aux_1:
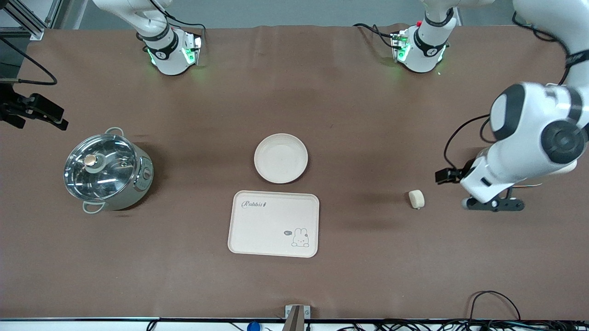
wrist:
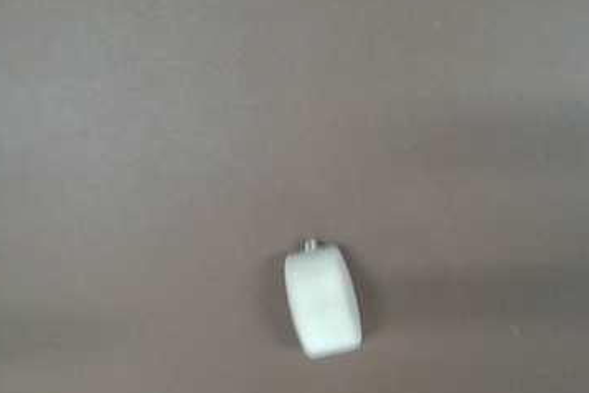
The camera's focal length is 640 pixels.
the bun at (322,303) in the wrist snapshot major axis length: 70 mm
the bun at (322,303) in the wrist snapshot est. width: 40 mm
